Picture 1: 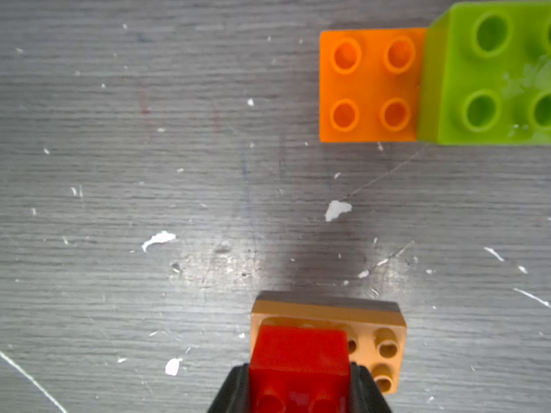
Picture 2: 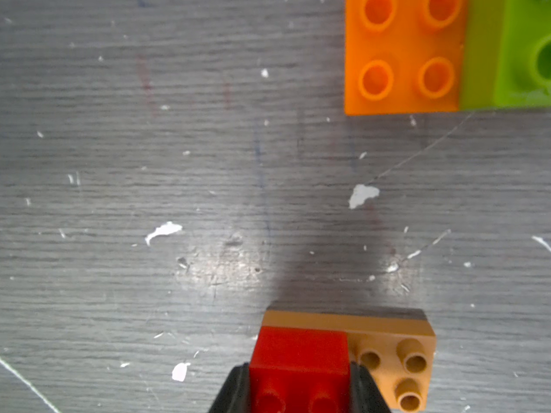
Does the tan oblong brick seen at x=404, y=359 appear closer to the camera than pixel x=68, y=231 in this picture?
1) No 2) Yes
2

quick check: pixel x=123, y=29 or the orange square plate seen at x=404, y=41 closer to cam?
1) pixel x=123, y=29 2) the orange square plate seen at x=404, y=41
2

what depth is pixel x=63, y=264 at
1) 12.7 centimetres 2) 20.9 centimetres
1

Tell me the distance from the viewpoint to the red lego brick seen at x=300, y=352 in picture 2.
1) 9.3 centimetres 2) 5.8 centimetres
1

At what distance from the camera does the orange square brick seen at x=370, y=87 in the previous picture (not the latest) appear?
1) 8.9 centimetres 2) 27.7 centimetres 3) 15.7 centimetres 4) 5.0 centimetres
1

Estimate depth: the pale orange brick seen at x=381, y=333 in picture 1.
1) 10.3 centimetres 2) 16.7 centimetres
1

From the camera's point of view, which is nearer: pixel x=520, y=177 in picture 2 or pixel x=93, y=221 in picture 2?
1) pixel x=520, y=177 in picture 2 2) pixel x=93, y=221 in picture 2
1

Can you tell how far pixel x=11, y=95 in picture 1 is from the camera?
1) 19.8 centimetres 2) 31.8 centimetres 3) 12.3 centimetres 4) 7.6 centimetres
3

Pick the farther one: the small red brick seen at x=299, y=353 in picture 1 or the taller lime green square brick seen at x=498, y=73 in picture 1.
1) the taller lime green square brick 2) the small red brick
2

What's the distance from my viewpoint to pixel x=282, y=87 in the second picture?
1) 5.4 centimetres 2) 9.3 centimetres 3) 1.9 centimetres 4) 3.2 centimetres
2

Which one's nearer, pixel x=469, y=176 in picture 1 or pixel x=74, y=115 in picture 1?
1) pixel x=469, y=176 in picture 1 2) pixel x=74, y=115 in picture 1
1

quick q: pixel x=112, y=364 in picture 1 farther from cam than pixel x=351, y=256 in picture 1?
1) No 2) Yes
2

